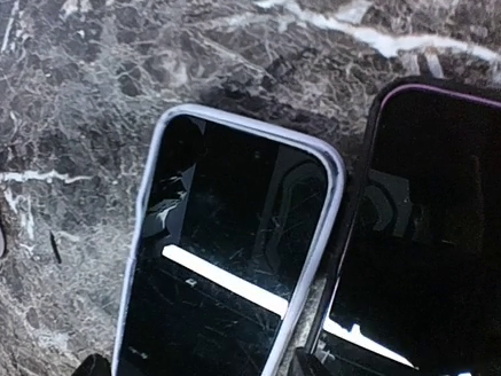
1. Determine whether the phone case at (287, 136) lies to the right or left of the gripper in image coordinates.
right
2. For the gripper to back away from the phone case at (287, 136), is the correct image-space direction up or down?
down
